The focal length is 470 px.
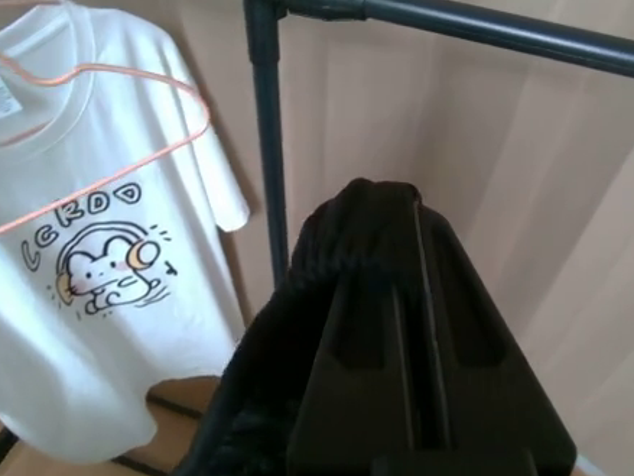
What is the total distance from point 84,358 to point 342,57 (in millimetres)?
552

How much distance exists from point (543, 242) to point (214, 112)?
20.94 inches

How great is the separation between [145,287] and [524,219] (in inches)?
23.34

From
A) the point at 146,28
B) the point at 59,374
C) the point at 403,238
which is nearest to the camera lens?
the point at 403,238

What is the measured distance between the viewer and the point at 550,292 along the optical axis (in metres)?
0.77

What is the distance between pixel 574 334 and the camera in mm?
826

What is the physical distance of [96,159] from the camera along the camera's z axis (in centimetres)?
59.2

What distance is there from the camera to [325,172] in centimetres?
75.3

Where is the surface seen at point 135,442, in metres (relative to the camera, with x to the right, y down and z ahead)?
(-0.331, 0.375, 0.895)

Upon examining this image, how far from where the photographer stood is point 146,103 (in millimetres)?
589

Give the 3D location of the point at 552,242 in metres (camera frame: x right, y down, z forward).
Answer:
(0.357, 0.006, 0.679)

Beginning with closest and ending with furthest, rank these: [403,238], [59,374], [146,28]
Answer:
1. [403,238]
2. [146,28]
3. [59,374]

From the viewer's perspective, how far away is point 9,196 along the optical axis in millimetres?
541

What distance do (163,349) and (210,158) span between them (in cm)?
40.0

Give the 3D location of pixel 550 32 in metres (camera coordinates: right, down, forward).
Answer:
(0.132, -0.116, 0.252)

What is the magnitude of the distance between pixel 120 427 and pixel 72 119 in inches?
21.62

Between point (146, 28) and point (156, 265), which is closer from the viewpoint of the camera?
point (146, 28)

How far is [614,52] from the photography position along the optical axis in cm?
24.4

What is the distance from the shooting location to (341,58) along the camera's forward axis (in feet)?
1.92

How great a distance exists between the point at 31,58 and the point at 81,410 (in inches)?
20.44

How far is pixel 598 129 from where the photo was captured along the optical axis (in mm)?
519

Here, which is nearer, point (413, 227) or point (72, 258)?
point (413, 227)

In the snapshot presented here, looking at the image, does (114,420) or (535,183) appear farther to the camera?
(114,420)
